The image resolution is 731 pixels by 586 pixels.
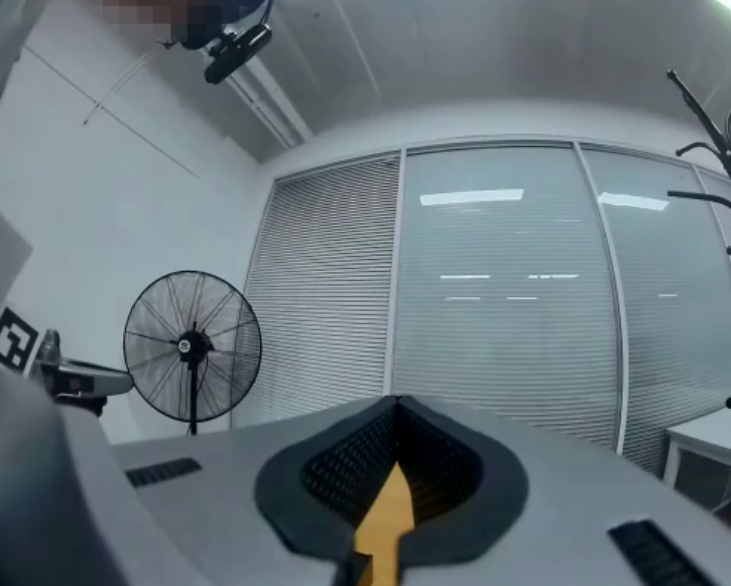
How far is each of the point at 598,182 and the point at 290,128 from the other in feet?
7.23

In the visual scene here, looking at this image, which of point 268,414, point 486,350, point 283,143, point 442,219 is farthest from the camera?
point 283,143

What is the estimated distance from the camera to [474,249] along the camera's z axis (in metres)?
0.97

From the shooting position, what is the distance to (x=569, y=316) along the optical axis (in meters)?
0.72

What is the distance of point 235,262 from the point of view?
1614mm

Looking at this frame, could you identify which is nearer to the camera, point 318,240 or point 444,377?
point 444,377

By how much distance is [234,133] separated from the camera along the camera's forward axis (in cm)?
157.0

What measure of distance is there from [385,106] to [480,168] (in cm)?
101.1

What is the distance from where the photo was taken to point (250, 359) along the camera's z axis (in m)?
1.12

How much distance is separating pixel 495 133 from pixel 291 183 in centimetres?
147.3

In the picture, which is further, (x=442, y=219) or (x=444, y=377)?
(x=442, y=219)

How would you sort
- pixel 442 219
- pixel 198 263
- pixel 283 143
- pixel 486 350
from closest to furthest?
pixel 486 350
pixel 442 219
pixel 198 263
pixel 283 143

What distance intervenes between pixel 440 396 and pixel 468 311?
39.4cm

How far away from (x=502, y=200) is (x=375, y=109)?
129.2 cm

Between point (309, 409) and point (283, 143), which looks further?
point (283, 143)

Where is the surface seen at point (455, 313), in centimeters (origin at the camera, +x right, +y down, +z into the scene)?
(39.7, 9.1, 93.7)

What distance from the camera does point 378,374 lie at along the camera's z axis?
1.02 meters

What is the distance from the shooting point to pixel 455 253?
99.9 centimetres

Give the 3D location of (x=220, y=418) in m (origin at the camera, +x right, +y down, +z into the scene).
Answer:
(-0.969, 0.805, 1.266)

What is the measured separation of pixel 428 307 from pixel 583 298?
721 millimetres

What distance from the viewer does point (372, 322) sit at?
1095mm

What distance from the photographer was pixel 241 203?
5.529 ft

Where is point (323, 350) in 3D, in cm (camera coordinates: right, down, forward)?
(-22.6, 29.9, 117.0)
